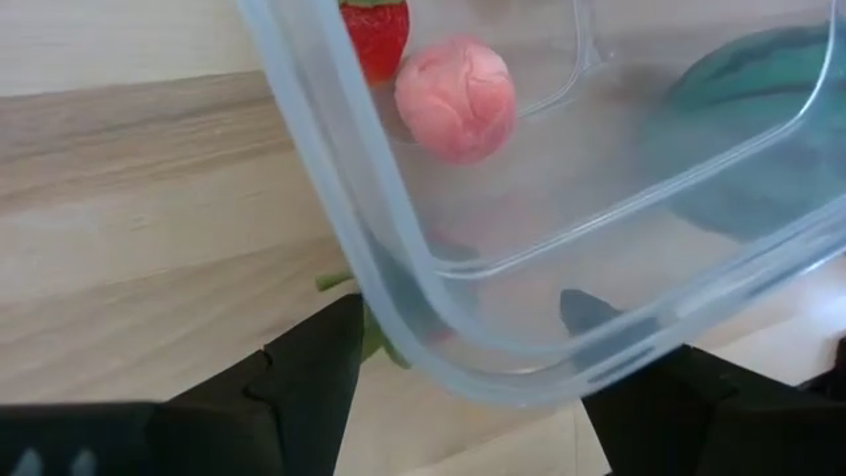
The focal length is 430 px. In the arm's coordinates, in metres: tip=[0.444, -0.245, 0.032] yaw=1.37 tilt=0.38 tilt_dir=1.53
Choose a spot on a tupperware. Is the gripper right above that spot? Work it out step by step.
Tupperware: pixel (692, 70)
Where the gripper would land: (422, 275)
Error right in the image ≈ 0.105 m
Error up in the image ≈ 0.064 m
Image right, in the arm's axes = (cos(yaw), sin(yaw)) = (cos(1.37), sin(1.37)) = (0.199, 0.980)
Image up, in the arm's axes = (-sin(yaw), cos(yaw)) = (-0.980, 0.199)
Move = error right × image right + error up × image up = 0.105 × (0.199, 0.980) + 0.064 × (-0.980, 0.199) = (-0.042, 0.116) m
New position = tip + move = (0.444, -0.245) + (-0.042, 0.116) = (0.402, -0.129) m
Distance to move = √((-0.042)² + 0.116²) = 0.123 m
Lined up (within 0.02 m)? 0.123 ≥ 0.02, so no
